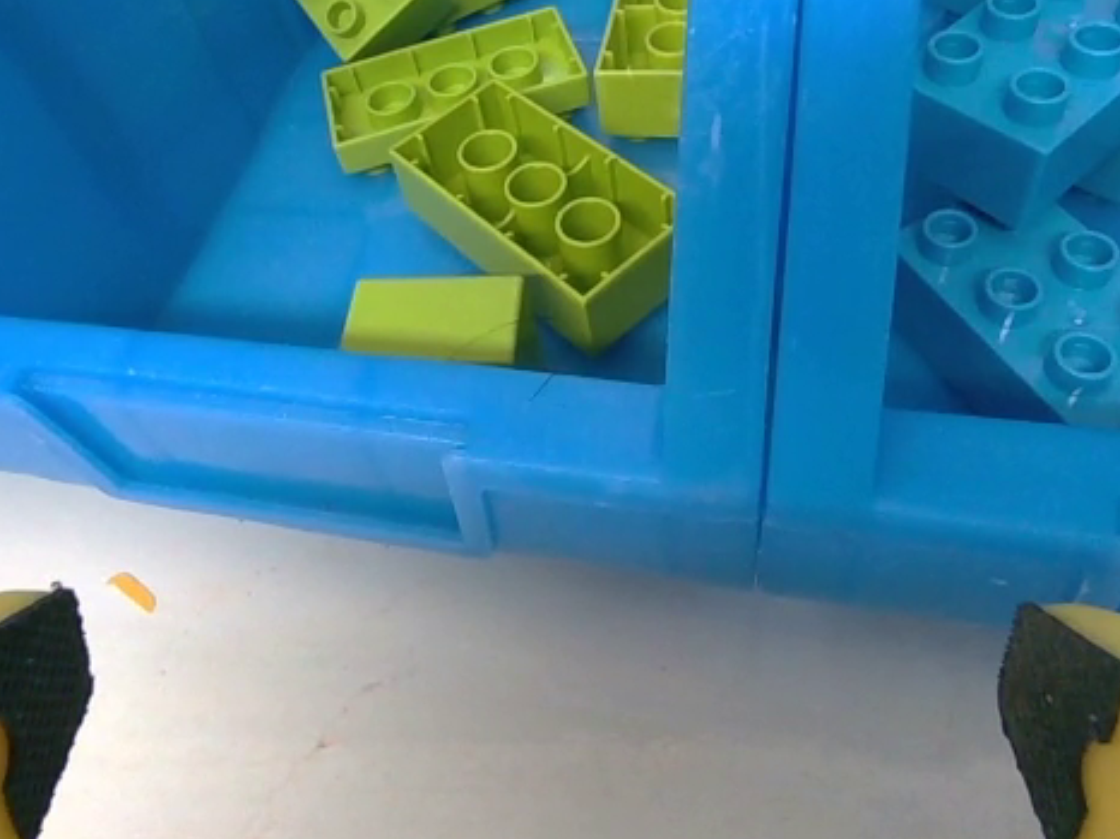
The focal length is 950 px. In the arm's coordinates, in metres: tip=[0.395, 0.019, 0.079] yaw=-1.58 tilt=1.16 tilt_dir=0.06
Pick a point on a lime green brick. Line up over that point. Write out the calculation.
Lime green brick: pixel (380, 97)
Going straight down, the gripper lands at: (604, 798)
Error right in the image ≈ -0.048 m
Error up in the image ≈ 0.160 m
Image right, in the arm's axes = (cos(yaw), sin(yaw)) = (cos(-1.58), sin(-1.58)) = (-0.009, -1.000)
Image up, in the arm's axes = (-sin(yaw), cos(yaw)) = (1.000, -0.009)
Move = error right × image right + error up × image up = -0.048 × (-0.009, -1.000) + 0.160 × (1.000, -0.009) = (0.160, 0.047) m
Goal = tip + move = (0.395, 0.019) + (0.160, 0.047) = (0.555, 0.066) m
Length of the move = √(0.160² + 0.047²) = 0.167 m
Lined up to begin with (within 0.02 m)? 0.167 ≥ 0.02, so no
